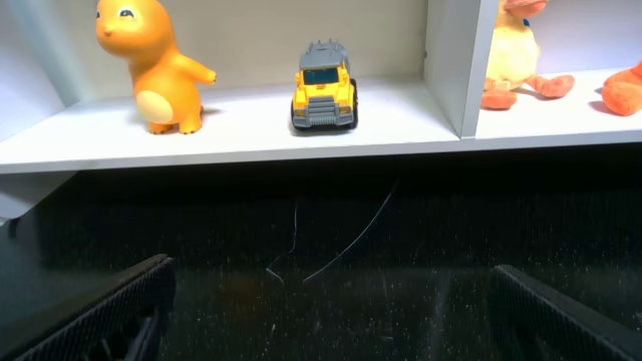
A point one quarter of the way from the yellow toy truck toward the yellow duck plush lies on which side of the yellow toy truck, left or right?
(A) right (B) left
A
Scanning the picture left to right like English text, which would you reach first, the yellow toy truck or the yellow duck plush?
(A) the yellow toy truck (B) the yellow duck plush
A
